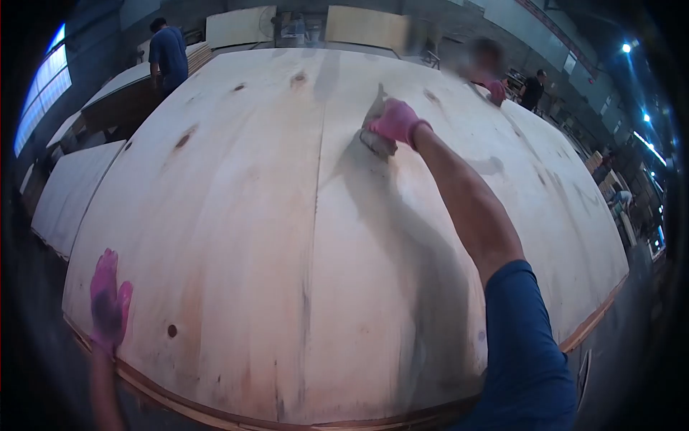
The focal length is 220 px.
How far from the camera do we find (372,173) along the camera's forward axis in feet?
1.326

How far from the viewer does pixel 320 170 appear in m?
0.393

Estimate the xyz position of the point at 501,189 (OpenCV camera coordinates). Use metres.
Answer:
(0.387, -0.049, 0.447)

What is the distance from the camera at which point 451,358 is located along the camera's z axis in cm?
23.3

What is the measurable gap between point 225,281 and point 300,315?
114 mm

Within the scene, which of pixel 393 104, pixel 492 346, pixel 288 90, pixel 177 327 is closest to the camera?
pixel 492 346

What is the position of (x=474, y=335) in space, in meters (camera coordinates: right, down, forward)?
(0.195, 0.193, 0.251)

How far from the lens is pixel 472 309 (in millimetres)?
274

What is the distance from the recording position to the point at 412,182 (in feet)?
1.325

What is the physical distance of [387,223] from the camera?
1.145 ft

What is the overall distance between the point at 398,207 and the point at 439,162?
10.8 cm

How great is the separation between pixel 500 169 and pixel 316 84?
23.62 inches

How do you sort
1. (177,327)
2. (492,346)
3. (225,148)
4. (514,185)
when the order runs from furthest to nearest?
1. (514,185)
2. (225,148)
3. (177,327)
4. (492,346)

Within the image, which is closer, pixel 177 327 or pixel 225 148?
pixel 177 327

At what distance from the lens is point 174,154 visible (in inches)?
14.89

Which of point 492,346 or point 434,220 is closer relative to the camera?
point 492,346

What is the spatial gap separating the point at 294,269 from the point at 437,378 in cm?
25.4

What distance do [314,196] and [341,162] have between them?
3.71 inches

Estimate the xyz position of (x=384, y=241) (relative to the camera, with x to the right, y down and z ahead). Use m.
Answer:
(0.059, 0.049, 0.330)

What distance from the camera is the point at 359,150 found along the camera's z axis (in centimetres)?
43.6

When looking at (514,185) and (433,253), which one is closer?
(433,253)

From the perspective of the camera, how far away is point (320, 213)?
0.342m

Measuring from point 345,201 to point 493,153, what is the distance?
0.498 m
